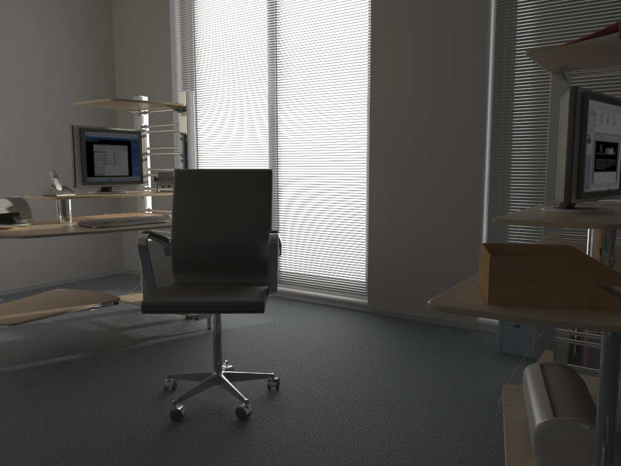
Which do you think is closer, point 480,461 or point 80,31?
point 480,461

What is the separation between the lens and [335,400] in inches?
96.5

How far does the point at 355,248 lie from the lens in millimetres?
4050

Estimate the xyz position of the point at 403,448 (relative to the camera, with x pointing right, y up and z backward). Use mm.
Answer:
(352, -812, -2033)

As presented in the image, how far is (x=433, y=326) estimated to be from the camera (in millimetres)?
3582

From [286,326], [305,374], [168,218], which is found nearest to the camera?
[305,374]

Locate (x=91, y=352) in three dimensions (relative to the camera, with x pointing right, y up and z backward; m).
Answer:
(-1.26, -0.69, -3.10)

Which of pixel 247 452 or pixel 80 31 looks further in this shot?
pixel 80 31

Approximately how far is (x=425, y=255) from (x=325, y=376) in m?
1.30

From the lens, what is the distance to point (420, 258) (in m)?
3.68

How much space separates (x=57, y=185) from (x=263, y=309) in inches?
70.6

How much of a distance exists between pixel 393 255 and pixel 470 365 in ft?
3.62

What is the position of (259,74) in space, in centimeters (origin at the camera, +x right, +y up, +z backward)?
(-42, 128, -436)

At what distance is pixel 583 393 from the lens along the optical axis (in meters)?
1.50

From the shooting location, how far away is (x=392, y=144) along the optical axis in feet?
12.2

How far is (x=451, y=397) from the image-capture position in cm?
248

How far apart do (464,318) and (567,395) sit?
83.4 inches

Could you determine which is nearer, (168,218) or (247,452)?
(247,452)

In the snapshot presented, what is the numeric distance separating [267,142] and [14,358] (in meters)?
2.49

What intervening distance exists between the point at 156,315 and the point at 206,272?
1461 millimetres

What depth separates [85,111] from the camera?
5.03 metres

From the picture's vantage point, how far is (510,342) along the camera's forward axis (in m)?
3.06

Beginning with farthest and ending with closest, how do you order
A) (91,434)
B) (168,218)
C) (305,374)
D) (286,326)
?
(286,326) > (168,218) > (305,374) > (91,434)
